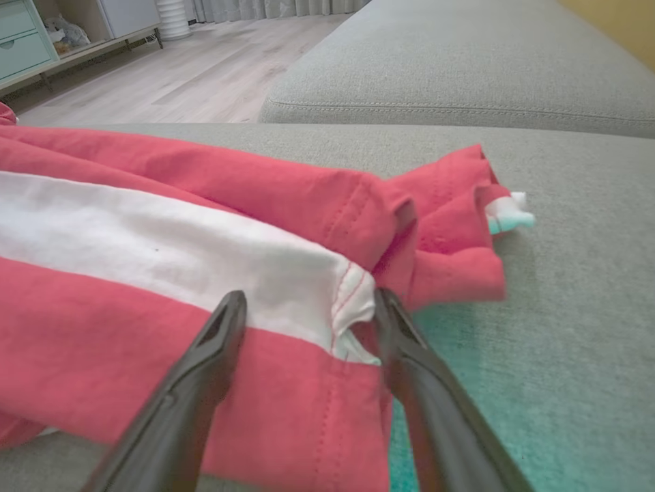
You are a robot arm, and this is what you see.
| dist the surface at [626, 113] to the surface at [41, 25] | 97.9 in |
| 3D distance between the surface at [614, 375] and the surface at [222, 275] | 5.1 in |
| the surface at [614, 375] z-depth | 4.2 in |
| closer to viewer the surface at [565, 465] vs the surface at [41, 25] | The surface at [565, 465] |
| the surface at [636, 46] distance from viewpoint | 24.3 in |
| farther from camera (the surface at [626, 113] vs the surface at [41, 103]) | The surface at [41, 103] |
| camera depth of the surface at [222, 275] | 4.1 in |
